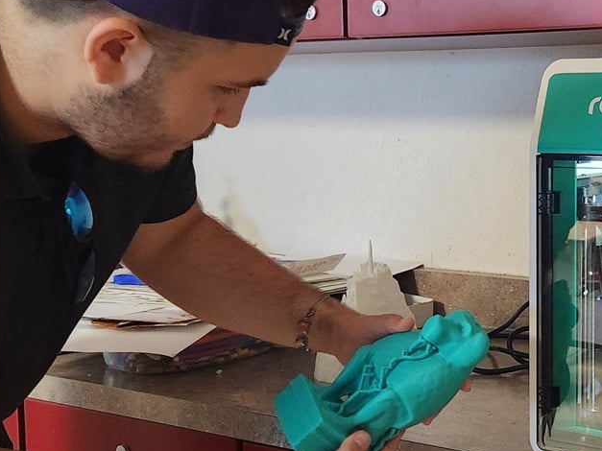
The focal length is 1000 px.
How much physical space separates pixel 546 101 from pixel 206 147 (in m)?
1.20

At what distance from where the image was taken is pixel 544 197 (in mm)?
1265

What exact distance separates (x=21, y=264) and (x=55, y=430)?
64 centimetres

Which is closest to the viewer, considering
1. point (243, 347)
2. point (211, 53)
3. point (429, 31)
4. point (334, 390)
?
point (211, 53)

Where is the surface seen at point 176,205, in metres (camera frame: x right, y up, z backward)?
(-0.18, 0.03, -1.50)

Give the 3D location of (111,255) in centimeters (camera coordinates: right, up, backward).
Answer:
(-26, -4, -140)

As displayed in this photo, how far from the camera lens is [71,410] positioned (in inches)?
69.5

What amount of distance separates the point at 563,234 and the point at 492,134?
2.27 ft

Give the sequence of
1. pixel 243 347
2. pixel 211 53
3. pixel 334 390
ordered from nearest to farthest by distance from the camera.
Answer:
pixel 211 53
pixel 334 390
pixel 243 347

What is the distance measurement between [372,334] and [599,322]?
0.32m

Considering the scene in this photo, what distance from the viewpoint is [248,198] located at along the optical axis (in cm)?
230

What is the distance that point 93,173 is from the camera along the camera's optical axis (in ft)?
4.30

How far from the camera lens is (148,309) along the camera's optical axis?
6.09 ft

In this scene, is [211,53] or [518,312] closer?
[211,53]

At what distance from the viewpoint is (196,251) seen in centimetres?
154

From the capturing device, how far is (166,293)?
1.57 m

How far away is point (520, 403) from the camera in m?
1.54

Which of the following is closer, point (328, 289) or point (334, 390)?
point (334, 390)

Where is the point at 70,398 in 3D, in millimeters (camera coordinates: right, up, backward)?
(-393, -297, -1750)

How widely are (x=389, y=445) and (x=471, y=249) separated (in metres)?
0.83

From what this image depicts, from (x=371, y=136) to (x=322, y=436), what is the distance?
103cm

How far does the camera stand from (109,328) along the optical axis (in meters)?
1.78

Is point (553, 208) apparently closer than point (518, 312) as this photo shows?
Yes
